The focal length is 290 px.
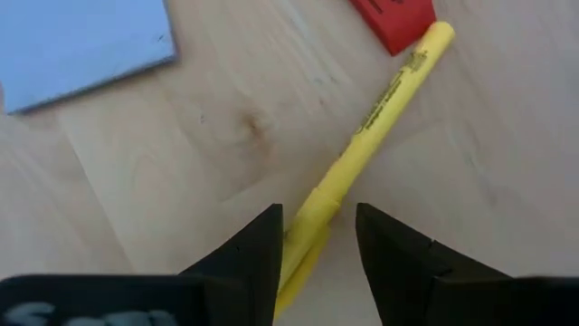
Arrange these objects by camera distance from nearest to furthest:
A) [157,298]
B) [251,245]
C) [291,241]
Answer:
[157,298] < [251,245] < [291,241]

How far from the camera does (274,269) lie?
3.27 inches

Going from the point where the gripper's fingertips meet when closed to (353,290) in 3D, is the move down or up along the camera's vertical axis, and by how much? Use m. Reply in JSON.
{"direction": "down", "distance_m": 0.032}

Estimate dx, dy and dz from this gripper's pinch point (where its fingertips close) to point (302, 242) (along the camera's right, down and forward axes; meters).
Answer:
(-0.006, 0.011, 0.001)

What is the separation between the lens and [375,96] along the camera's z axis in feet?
0.38

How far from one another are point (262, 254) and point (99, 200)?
0.313 ft

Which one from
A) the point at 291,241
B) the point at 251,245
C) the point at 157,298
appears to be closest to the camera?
the point at 157,298

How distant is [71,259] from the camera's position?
12.7 centimetres

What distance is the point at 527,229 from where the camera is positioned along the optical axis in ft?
0.37

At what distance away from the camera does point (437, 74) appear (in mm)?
113

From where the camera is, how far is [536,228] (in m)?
0.11

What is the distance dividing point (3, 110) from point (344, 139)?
0.15 meters

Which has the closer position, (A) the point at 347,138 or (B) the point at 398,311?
(B) the point at 398,311

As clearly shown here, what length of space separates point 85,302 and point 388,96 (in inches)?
4.15

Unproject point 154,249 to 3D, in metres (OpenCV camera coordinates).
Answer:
(-0.058, 0.036, 0.124)

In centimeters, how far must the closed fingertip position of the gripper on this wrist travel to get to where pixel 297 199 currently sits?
1.3

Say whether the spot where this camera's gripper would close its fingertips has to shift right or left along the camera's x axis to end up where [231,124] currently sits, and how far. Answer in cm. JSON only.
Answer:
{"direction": "left", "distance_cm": 3.5}

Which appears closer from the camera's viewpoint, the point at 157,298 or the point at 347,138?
the point at 157,298

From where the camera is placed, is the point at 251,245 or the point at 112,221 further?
the point at 112,221

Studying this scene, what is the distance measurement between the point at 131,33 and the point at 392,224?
120mm

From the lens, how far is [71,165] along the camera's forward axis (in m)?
0.13

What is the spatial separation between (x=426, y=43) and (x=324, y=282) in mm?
100

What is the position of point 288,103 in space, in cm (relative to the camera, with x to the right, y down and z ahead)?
(-0.1, -2.4, 11.8)

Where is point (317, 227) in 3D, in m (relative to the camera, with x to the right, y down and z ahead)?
(0.011, 0.024, 0.111)

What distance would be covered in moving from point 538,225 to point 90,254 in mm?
184

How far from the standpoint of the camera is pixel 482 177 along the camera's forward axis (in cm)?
11.3

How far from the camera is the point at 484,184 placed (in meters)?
0.11
